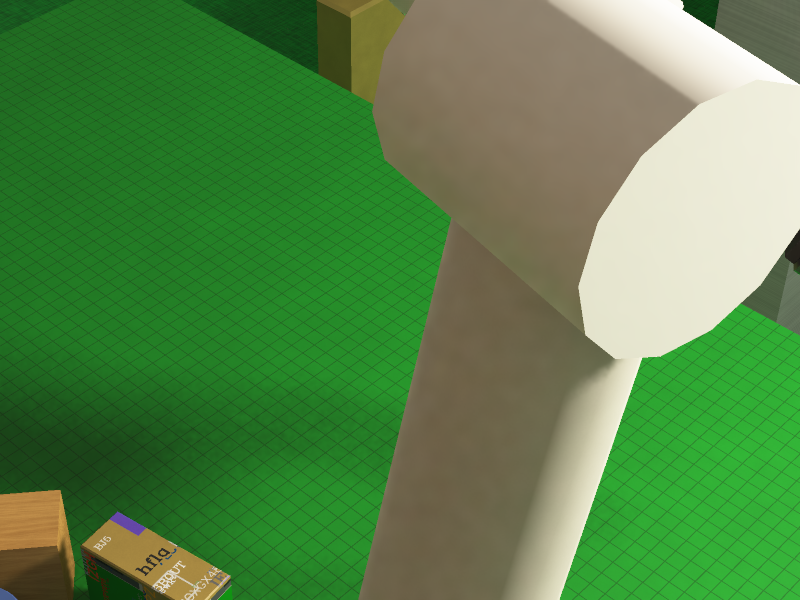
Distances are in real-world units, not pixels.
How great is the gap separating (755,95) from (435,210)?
2.380 feet

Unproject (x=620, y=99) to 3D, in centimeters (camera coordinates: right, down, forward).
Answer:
(6.2, -5.7, 44.3)

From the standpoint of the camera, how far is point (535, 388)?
0.51 meters

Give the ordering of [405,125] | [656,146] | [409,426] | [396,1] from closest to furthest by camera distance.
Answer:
[656,146], [405,125], [409,426], [396,1]

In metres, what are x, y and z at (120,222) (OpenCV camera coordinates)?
(-0.205, -0.057, 1.152)

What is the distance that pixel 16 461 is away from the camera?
972 mm

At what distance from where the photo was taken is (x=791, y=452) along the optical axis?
98.5 cm

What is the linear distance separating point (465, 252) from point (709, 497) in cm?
49.9

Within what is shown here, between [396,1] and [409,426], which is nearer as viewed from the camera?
[409,426]

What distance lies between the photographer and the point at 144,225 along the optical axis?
3.773ft

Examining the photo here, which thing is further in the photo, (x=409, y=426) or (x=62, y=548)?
(x=62, y=548)

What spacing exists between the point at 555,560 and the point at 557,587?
1.9 centimetres

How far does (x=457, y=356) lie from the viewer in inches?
20.46

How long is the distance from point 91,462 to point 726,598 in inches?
15.40

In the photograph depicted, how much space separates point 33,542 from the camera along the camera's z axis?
841 millimetres

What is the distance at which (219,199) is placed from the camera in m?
1.18

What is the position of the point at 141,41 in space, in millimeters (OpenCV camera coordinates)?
(-220, -220, 1340)

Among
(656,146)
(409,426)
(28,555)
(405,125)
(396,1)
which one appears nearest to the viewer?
(656,146)

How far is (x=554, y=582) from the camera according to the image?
1.887ft

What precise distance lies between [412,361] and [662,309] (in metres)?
0.57

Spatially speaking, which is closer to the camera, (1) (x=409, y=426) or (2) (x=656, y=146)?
(2) (x=656, y=146)

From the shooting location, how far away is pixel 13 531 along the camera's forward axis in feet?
2.78

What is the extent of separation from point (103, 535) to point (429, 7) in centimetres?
44.2
